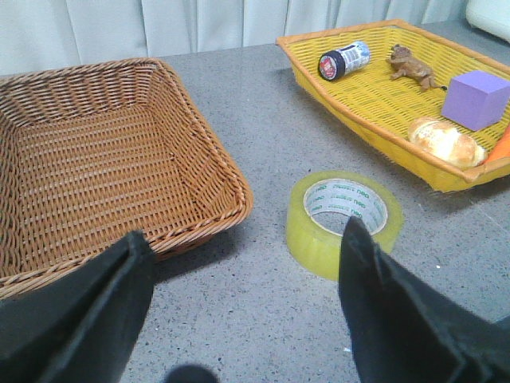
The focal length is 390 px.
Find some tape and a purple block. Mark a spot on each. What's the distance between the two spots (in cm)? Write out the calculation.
Tape: at (337, 195), depth ≈ 42.5 cm
Purple block: at (479, 95), depth ≈ 53.6 cm
Offset across the image ≈ 25.1 cm
Depth offset = 53.6 - 42.5 = 11.1 cm
Total distance = sqrt(offset across the image^2 + depth offset^2) = sqrt(25.1^2 + 11.1^2) = 27.4 cm
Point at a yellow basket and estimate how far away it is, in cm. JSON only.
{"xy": [378, 107], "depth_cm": 60.7}
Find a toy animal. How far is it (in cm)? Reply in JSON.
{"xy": [408, 65], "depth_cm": 67.2}
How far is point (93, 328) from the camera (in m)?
0.08
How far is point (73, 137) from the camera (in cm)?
50.5
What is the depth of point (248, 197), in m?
0.36
